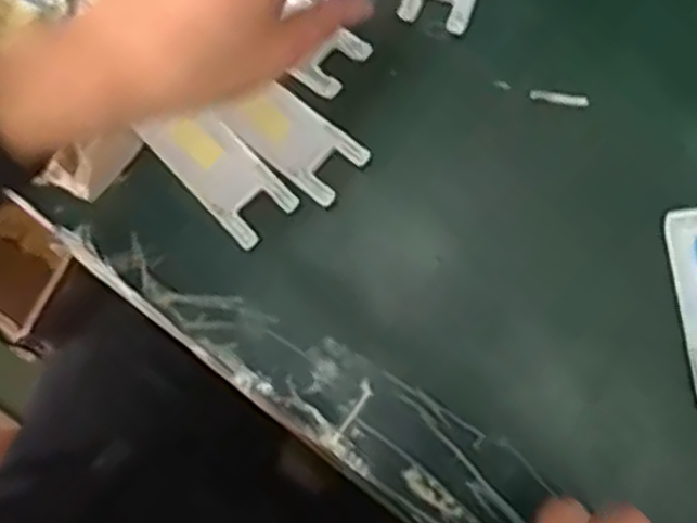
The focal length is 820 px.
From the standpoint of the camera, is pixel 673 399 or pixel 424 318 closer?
pixel 673 399

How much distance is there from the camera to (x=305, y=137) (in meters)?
0.458

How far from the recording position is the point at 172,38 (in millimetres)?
326

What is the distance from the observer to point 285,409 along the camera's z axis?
0.447 metres

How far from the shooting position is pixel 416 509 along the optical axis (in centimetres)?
43.1

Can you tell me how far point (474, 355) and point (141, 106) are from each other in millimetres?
232

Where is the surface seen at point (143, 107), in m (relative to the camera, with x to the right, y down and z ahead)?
(-0.081, -0.062, 0.337)

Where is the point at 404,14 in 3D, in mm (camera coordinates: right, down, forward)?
(33, -143, 464)

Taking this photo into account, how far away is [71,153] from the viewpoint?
451 millimetres

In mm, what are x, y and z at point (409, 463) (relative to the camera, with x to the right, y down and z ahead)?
(33, 104, 436)

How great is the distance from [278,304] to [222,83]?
15.7 centimetres

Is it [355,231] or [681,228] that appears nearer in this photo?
[681,228]

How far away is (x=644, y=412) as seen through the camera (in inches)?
16.99

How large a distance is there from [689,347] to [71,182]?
0.338 m

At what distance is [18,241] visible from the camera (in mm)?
1283

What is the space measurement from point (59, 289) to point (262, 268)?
28.3 centimetres

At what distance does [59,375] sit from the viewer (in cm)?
66.2

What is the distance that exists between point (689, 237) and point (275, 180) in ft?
0.750

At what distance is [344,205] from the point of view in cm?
47.1

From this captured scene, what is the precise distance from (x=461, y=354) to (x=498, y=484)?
0.245ft
